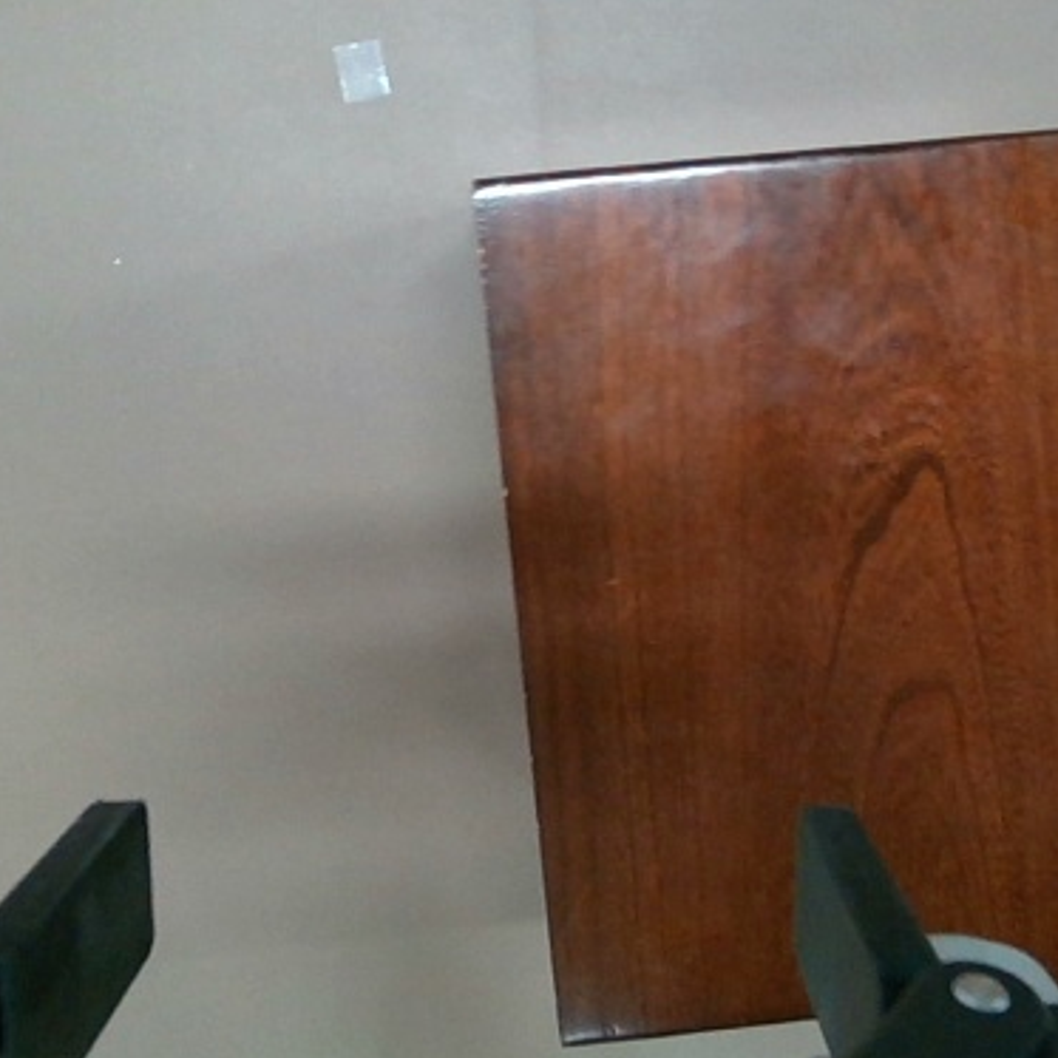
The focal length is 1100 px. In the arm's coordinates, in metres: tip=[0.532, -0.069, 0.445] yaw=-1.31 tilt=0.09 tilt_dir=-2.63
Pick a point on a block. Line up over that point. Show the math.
Block: pixel (841, 404)
Spot straight below the gripper: (502, 474)
Offset right in the picture ≈ 0.124 m
Offset up in the picture ≈ 0.023 m
Picture right, in the arm's axes = (cos(yaw), sin(yaw)) = (cos(-1.31), sin(-1.31)) = (0.258, -0.966)
Picture up, in the arm's axes = (-sin(yaw), cos(yaw)) = (0.966, 0.258)
Move = offset right * picture right + offset up * picture up = 0.124 * (0.258, -0.966) + 0.023 * (0.966, 0.258) = (0.054, -0.114) m
Target = tip + move = (0.532, -0.069) + (0.054, -0.114) = (0.586, -0.183) m
Length of the move = sqrt(0.054^2 + (-0.114)^2) = 0.126 m
Lined up to begin with (within 0.02 m)? 0.126 >= 0.02, so no
